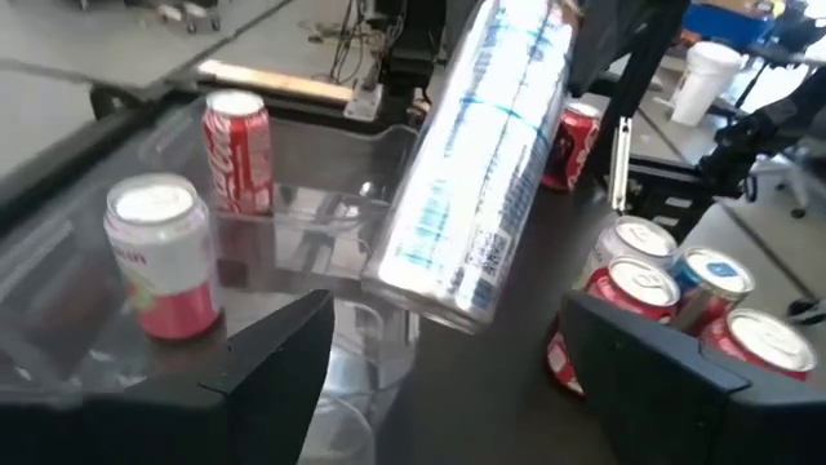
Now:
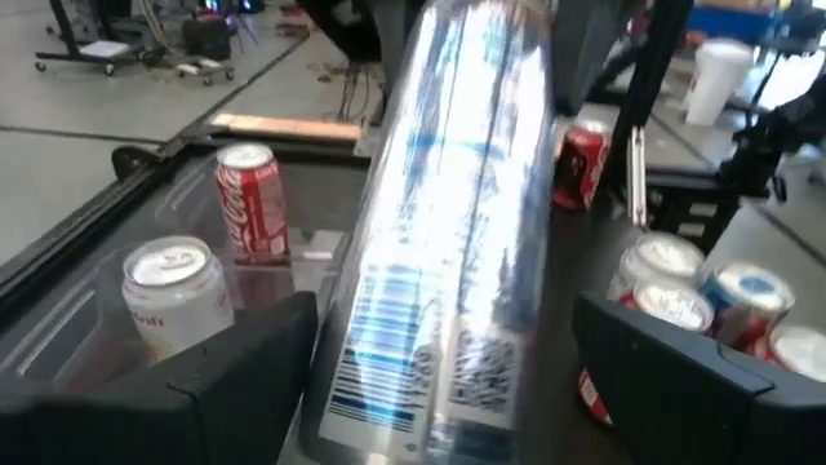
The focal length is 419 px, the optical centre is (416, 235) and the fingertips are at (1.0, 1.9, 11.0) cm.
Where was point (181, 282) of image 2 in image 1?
[165, 221]
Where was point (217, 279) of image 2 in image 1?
[202, 222]
